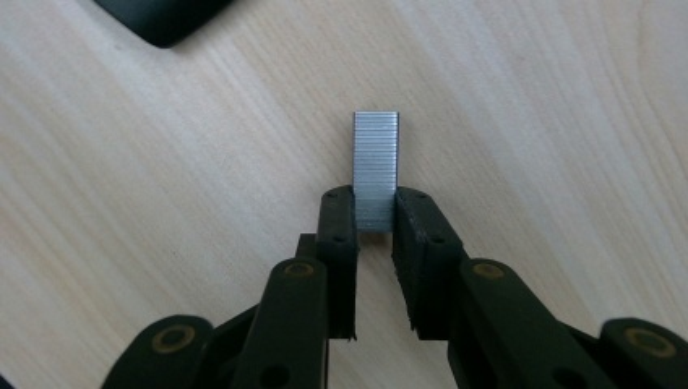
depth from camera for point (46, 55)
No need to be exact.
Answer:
0.11 metres
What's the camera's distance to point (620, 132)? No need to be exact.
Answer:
0.11 metres
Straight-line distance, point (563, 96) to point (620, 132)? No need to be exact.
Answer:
0.02 metres
